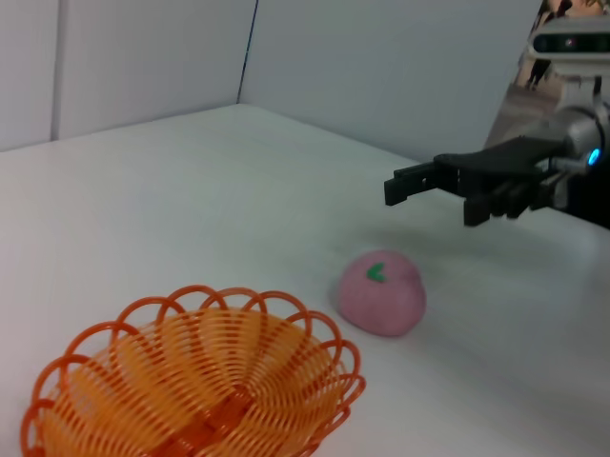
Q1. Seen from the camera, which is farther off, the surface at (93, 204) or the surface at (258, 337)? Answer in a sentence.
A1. The surface at (93, 204) is farther.

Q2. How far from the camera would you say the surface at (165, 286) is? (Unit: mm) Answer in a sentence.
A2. That's 421 millimeters.

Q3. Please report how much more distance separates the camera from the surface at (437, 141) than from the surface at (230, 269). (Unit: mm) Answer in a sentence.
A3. My estimate is 380 millimeters.

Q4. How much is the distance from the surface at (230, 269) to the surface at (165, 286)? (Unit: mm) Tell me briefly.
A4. Roughly 58 millimeters in a straight line.

